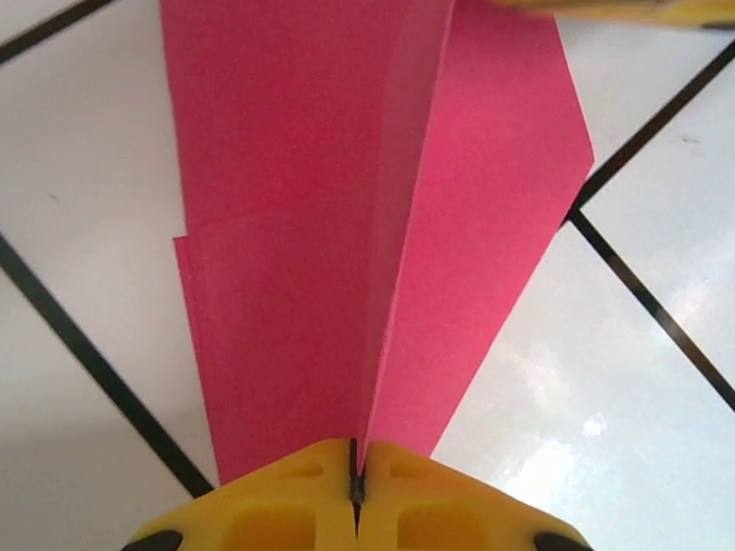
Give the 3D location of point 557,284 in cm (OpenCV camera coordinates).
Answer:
(4.3, 0.2, 13.0)

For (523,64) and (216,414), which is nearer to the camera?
(216,414)

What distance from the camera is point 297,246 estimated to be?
116 mm

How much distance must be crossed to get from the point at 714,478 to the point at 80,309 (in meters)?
0.14

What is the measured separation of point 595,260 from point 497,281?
2.7cm

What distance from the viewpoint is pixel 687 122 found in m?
0.15

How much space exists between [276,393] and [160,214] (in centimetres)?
4.2

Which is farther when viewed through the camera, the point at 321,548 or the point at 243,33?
the point at 243,33

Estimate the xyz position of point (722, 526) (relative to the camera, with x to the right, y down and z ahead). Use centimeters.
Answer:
(7.9, 5.6, 12.8)

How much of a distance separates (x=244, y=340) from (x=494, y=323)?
2.10 inches

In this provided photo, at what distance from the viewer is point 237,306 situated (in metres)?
0.11

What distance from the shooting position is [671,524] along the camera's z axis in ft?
0.41

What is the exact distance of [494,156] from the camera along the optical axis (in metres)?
0.13

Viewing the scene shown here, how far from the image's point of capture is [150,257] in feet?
0.36

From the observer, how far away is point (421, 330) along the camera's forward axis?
0.391 ft

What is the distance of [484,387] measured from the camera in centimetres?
12.1

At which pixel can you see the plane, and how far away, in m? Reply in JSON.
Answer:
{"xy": [310, 190], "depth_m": 0.118}

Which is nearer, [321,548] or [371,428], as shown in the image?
[321,548]
